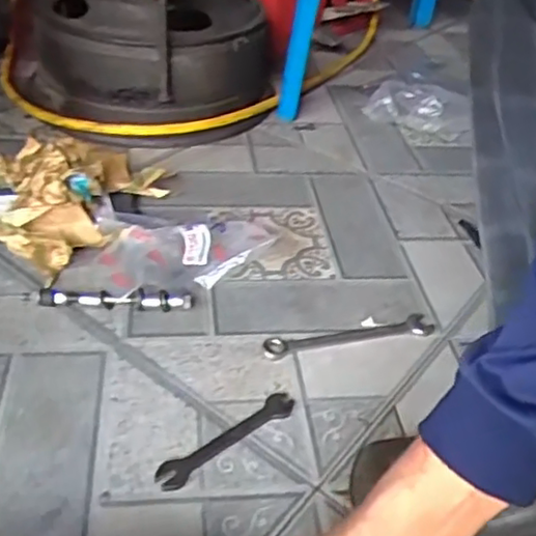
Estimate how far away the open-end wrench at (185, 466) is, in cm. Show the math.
Edges: (159, 483), (291, 396)
Actual size across the line of sight ≈ 14.1 cm
Apparent size = √((291 - 159)² + (483 - 396)²) = 158 px
Focal length ≈ 670 px
Depth = focal length × actual size / apparent size = 670 × 14.1 / 158 = 59.8 cm
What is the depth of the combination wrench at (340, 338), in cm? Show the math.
Edges: (263, 349), (431, 323)
Actual size across the line of sight ≈ 18.1 cm
Apparent size = √((431 - 263)² + (349 - 323)²) = 170 px
Depth = focal length × actual size / apparent size = 670 × 18.1 / 170 = 71.3 cm
